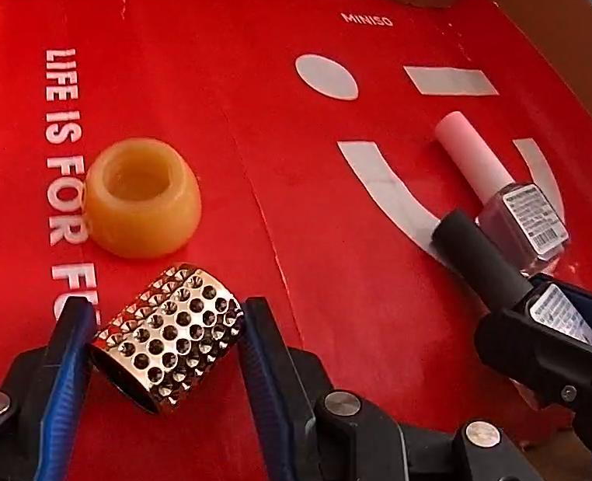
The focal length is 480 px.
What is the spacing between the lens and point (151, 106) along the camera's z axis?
0.556 ft

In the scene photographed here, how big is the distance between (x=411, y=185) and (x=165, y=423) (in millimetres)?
130

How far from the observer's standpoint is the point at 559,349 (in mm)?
130

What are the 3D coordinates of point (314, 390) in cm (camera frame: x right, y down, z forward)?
(0.5, 3.0, 9.3)

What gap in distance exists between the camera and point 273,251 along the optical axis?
0.500ft

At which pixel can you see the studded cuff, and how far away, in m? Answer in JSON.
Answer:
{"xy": [165, 338], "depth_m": 0.101}

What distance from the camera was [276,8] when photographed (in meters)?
0.235

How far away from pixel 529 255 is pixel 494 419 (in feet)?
0.198

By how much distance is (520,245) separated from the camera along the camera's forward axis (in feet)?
0.561

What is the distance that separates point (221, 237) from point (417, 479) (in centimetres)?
9.6

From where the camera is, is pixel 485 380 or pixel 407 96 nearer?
pixel 485 380

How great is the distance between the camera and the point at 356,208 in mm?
174

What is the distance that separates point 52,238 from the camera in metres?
0.130

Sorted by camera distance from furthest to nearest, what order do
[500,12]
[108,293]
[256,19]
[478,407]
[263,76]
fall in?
1. [500,12]
2. [256,19]
3. [263,76]
4. [478,407]
5. [108,293]

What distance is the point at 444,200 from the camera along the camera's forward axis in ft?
0.636

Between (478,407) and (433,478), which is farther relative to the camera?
(478,407)

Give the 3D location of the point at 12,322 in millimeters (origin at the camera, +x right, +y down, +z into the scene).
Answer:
(-75, 24, 113)
